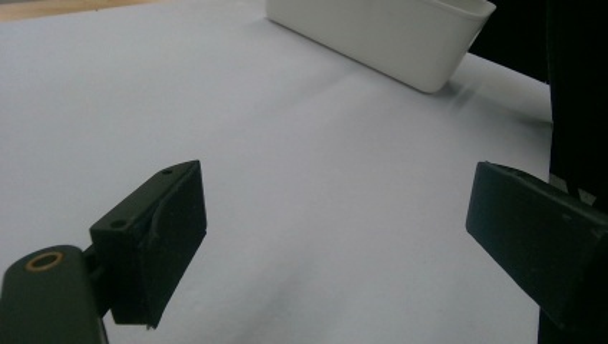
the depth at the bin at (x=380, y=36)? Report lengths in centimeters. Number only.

35.5

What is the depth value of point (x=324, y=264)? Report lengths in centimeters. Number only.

18.1

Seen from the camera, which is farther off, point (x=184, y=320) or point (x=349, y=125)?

point (x=349, y=125)

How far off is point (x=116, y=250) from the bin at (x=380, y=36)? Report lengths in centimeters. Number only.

36.2

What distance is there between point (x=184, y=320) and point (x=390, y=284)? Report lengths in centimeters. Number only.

11.2

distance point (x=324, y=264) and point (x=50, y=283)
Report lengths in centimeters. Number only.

14.3

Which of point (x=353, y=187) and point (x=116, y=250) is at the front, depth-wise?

point (x=116, y=250)

